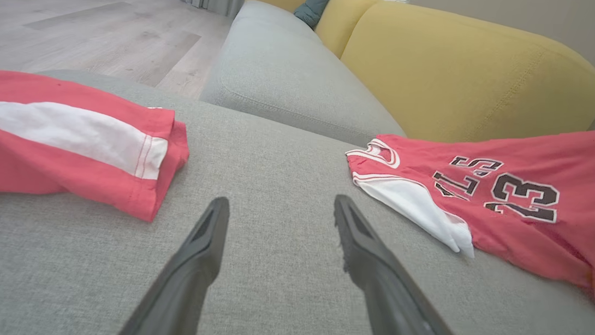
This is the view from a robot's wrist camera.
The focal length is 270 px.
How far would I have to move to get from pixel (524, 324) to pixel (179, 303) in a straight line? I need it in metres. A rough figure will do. 0.33
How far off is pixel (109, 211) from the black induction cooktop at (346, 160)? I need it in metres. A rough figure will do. no black induction cooktop in view
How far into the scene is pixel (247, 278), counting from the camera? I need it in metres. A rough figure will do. 0.18
